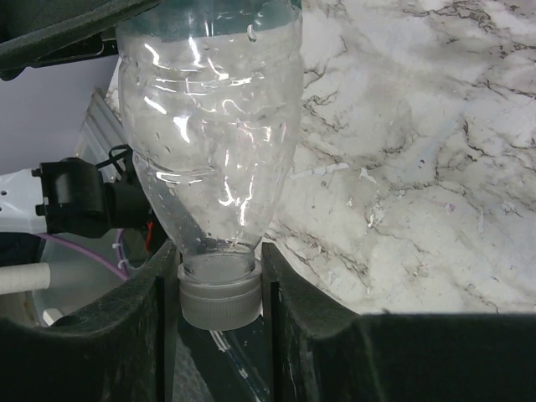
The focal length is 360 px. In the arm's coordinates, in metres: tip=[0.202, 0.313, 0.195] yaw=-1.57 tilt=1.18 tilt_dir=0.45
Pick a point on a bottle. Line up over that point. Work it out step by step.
Bottle: at (212, 70)
Where the gripper would land: (399, 244)
Offset right in the picture ~ 0.027 m, after correcting for the viewing angle (in raw pixels, the point is left of the landing spot)
Offset up in the picture ~ 0.057 m
Picture right, in the arm's axes = (cos(yaw), sin(yaw)) = (cos(-1.57), sin(-1.57)) = (0.001, -1.000)
Picture up, in the arm's axes = (-sin(yaw), cos(yaw)) = (1.000, 0.001)
Move = offset right * picture right + offset up * picture up = 0.027 * (0.001, -1.000) + 0.057 * (1.000, 0.001) = (0.057, -0.027) m
Goal = tip + move = (0.202, 0.313) + (0.057, -0.027) = (0.259, 0.286) m
Distance to move = sqrt(0.057**2 + (-0.027)**2) = 0.063 m
Lined up before the move (within 0.02 m)? 0.063 >= 0.02, so no
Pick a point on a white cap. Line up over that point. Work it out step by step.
White cap: at (219, 305)
Where the gripper would land: (399, 244)
Offset right in the picture ~ 0.017 m, after correcting for the viewing angle (in raw pixels, the point is left of the landing spot)
Offset up in the picture ~ -0.019 m
Picture right, in the arm's axes = (cos(yaw), sin(yaw)) = (cos(-1.57), sin(-1.57)) = (0.001, -1.000)
Picture up, in the arm's axes = (-sin(yaw), cos(yaw)) = (1.000, 0.001)
Move = offset right * picture right + offset up * picture up = 0.017 * (0.001, -1.000) + (-0.019) * (1.000, 0.001) = (-0.019, -0.017) m
Goal = tip + move = (0.202, 0.313) + (-0.019, -0.017) = (0.183, 0.296) m
Distance to move = sqrt((-0.019)**2 + (-0.017)**2) = 0.025 m
Lined up before the move (within 0.02 m)? 0.025 >= 0.02, so no
